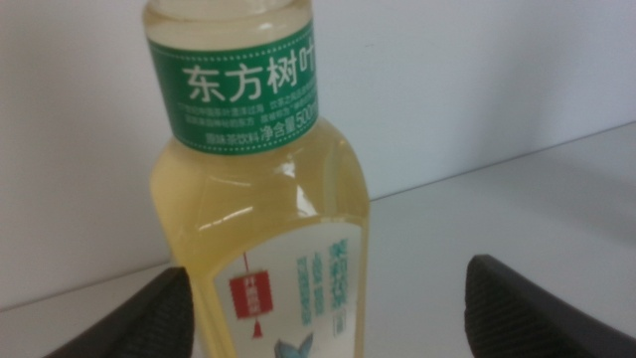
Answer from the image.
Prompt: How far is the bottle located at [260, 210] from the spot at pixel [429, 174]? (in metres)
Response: roughly 0.140 m

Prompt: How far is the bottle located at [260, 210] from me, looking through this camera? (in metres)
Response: roughly 0.256 m

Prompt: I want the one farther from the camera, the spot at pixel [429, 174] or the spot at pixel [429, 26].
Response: the spot at pixel [429, 174]

